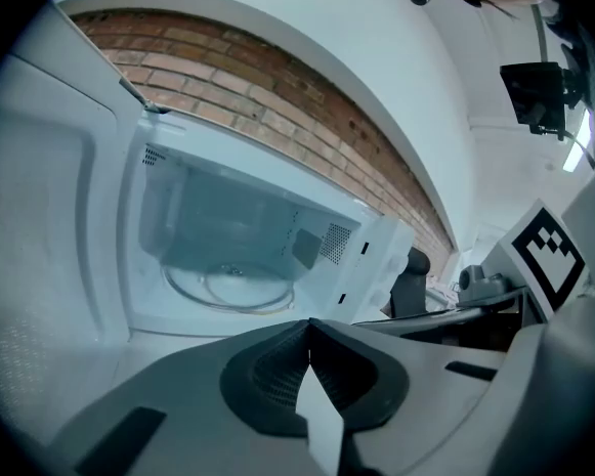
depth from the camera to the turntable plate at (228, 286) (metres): 0.270
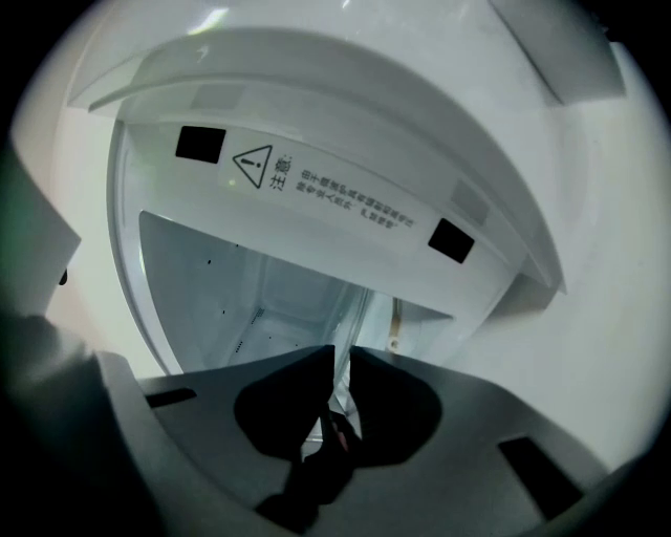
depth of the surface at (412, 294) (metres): 0.067
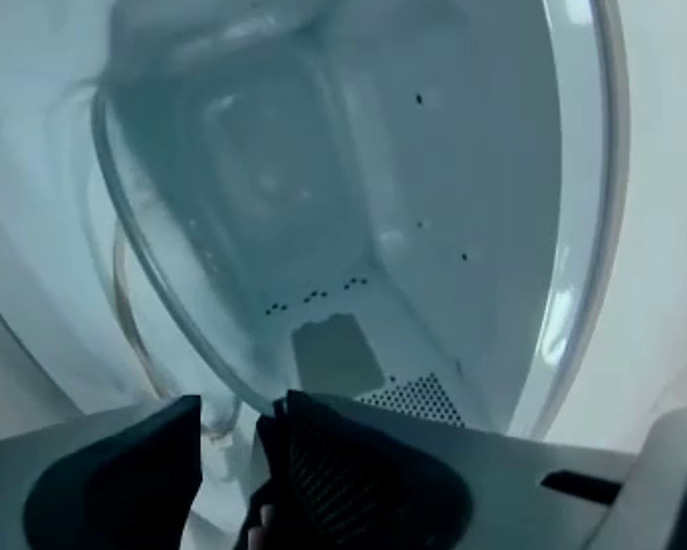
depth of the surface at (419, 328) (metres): 0.304
